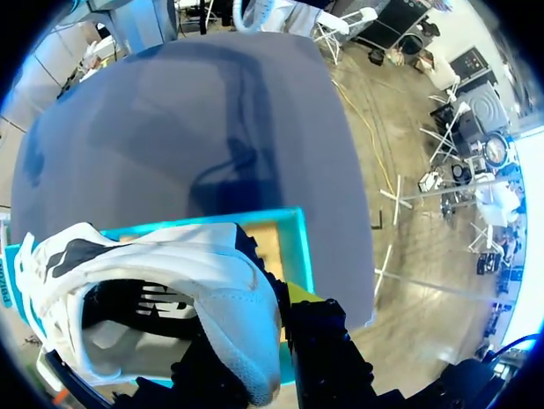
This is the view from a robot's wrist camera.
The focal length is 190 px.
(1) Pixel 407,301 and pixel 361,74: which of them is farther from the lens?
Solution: pixel 361,74
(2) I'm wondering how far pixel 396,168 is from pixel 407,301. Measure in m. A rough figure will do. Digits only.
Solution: 1.3
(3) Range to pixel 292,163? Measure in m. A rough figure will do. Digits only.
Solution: 0.4
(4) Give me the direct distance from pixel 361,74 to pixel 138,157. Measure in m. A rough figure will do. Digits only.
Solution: 2.2
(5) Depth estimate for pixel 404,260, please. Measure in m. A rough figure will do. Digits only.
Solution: 1.3
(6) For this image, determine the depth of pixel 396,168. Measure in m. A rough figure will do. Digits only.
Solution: 1.4
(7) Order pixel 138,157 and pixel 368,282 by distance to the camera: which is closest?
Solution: pixel 138,157
